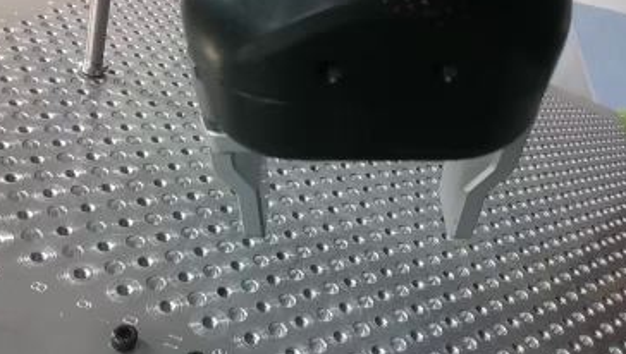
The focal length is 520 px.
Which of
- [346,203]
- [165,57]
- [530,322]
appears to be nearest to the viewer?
[530,322]

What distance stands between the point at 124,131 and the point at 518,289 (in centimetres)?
26.9

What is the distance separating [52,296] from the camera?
0.712ft

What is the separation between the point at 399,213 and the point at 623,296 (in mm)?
171

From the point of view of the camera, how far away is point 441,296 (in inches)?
11.77

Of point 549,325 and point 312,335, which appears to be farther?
point 549,325

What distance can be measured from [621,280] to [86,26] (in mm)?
457

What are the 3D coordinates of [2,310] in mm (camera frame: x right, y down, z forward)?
(-121, 52, 204)

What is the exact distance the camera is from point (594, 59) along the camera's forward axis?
3.168 feet

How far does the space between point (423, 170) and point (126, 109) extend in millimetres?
227

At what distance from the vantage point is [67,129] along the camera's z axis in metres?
0.311

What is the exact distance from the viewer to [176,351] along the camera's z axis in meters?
0.215

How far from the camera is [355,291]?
0.279m

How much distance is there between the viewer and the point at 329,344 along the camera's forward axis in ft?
0.799

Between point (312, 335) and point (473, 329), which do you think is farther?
point (473, 329)

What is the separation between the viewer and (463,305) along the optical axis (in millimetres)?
300

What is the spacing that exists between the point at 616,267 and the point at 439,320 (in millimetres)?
200

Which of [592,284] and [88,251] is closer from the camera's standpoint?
[88,251]

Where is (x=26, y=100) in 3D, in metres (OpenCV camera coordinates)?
(-0.174, -0.046, 0.323)

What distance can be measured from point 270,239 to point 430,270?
10.1 centimetres

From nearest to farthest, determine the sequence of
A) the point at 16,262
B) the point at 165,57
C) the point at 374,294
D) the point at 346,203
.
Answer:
the point at 16,262 < the point at 374,294 < the point at 346,203 < the point at 165,57

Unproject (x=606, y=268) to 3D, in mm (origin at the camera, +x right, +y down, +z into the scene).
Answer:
(221, 69, 390)

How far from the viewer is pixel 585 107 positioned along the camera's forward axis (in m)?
0.752
